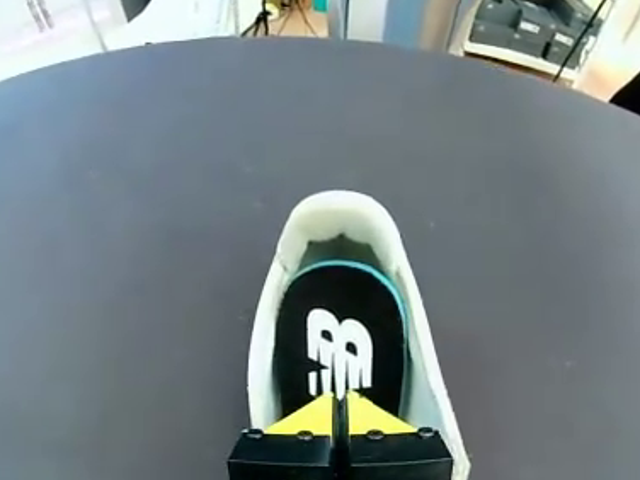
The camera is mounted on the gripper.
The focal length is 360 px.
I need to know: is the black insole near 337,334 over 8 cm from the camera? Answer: yes
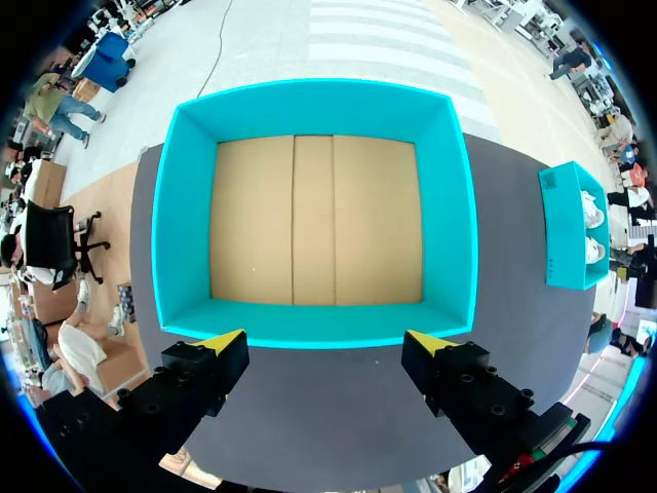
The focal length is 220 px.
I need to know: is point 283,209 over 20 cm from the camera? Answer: yes
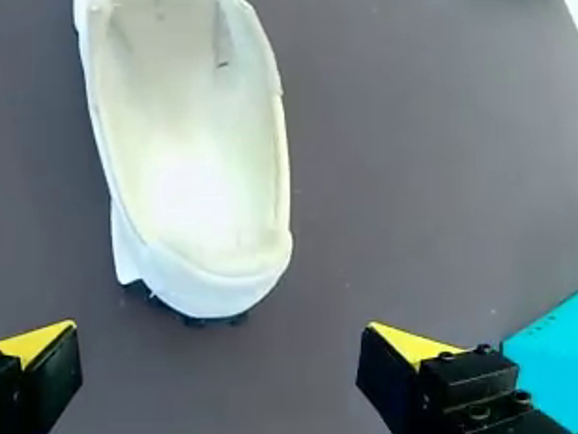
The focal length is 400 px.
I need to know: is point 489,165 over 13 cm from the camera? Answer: yes
